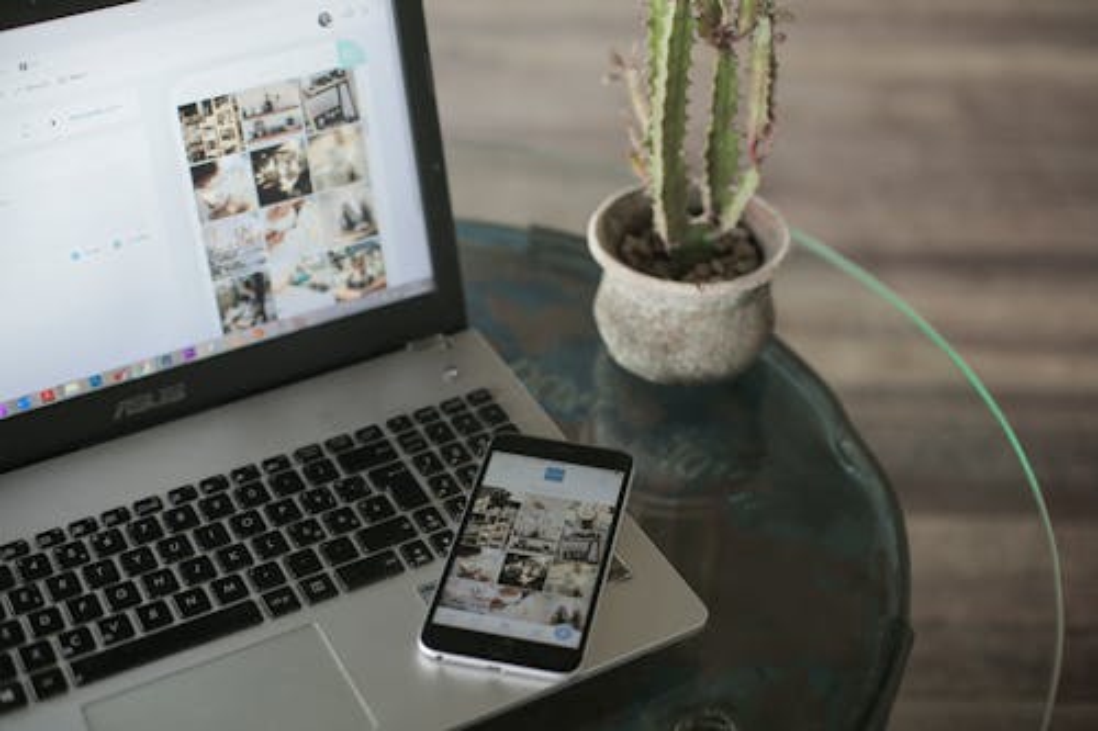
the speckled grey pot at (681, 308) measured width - 4.5in
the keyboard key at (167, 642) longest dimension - 3.9in
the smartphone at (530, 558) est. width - 3.1in
